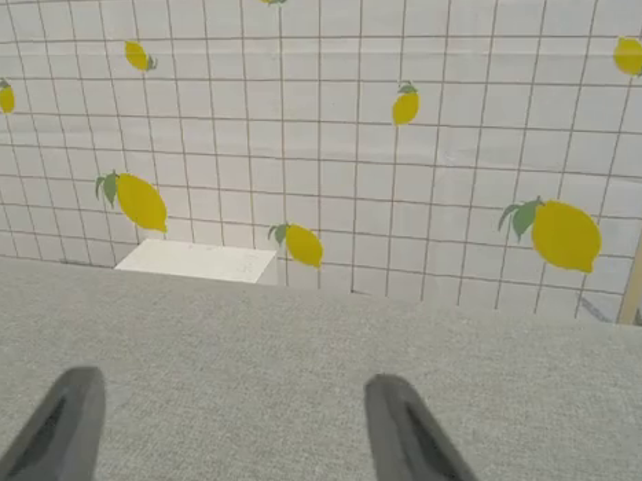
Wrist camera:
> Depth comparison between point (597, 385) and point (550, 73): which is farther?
point (550, 73)
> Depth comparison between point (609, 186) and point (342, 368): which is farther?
point (609, 186)
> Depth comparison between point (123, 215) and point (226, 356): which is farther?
point (123, 215)
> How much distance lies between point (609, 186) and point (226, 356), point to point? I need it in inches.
25
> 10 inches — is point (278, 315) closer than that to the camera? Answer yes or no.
No.
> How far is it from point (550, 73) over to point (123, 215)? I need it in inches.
24
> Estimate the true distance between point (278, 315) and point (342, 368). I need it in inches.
3
